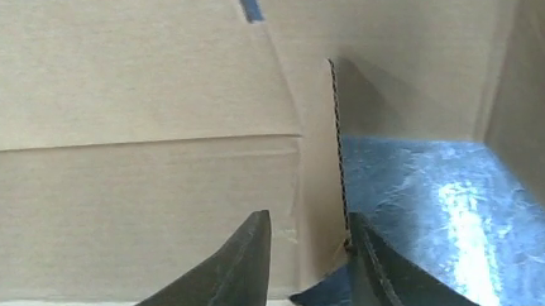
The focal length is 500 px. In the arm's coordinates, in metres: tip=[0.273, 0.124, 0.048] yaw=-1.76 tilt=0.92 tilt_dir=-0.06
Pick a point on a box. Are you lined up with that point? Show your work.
Box: at (77, 14)
Going straight down, the gripper lands at: (318, 218)
Gap right in the picture ≈ -0.056 m
Gap up in the picture ≈ 0.057 m
Picture right, in the arm's axes = (cos(yaw), sin(yaw)) = (cos(-1.76), sin(-1.76)) = (-0.188, -0.982)
Picture up, in the arm's axes = (-sin(yaw), cos(yaw)) = (0.982, -0.188)
Move = gap right × picture right + gap up × picture up = -0.056 × (-0.188, -0.982) + 0.057 × (0.982, -0.188) = (0.067, 0.044) m
Goal = tip + move = (0.273, 0.124) + (0.067, 0.044) = (0.340, 0.168) m
Distance to move = √(0.067² + 0.044²) = 0.080 m
Lined up (within 0.02 m)? 0.080 ≥ 0.02, so no
